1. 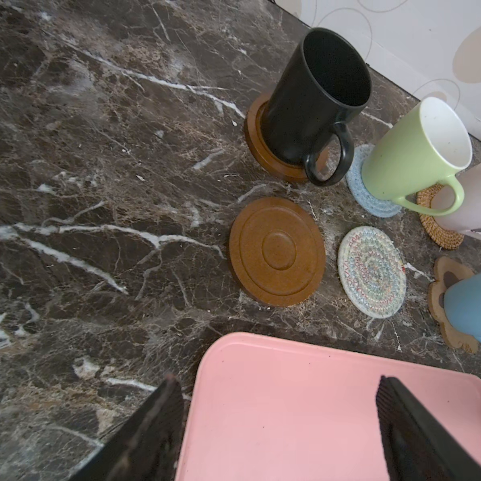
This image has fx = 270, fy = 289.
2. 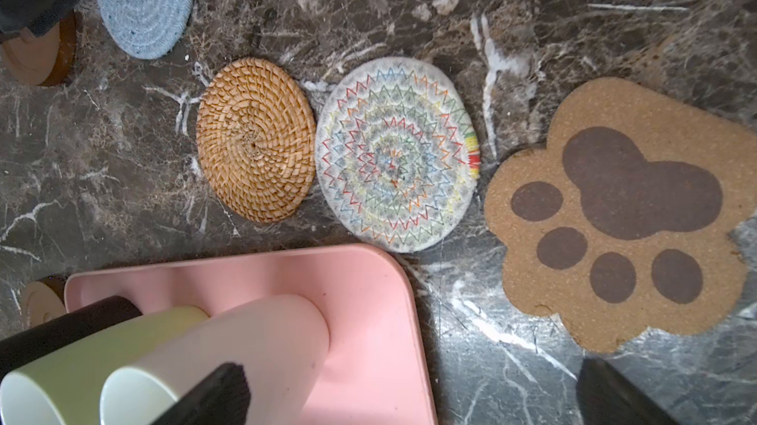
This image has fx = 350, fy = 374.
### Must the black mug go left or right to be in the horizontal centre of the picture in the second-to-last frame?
Left.

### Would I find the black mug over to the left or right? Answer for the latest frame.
Left.

